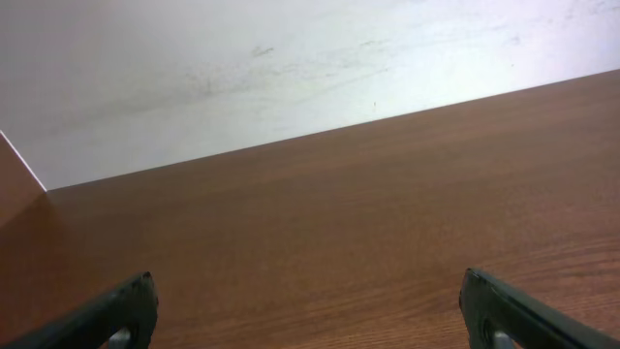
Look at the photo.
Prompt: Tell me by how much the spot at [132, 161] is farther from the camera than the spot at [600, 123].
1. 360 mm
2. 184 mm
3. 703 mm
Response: 2.

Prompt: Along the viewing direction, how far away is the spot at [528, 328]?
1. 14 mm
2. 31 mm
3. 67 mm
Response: 3.

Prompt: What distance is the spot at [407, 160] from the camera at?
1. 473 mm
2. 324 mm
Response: 1.

